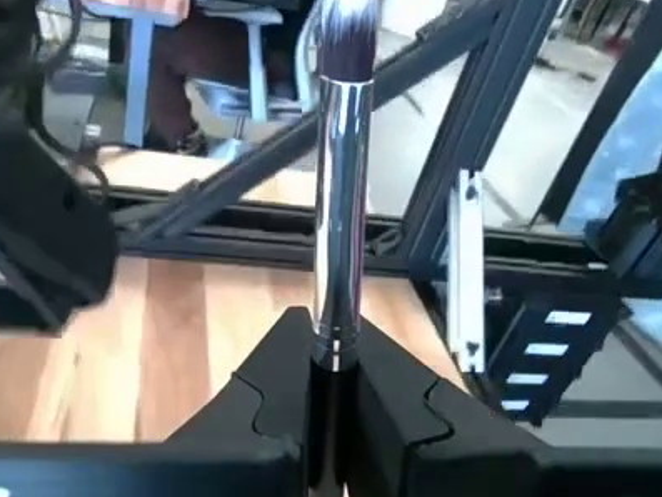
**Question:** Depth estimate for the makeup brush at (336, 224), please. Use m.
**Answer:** 0.075

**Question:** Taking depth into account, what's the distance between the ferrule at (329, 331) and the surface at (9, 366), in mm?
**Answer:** 290

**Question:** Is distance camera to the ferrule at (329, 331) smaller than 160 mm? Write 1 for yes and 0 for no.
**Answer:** 1

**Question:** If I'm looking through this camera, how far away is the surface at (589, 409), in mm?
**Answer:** 1612

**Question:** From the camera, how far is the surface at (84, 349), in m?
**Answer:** 0.322

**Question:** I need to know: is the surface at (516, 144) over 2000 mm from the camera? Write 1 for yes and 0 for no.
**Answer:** 1

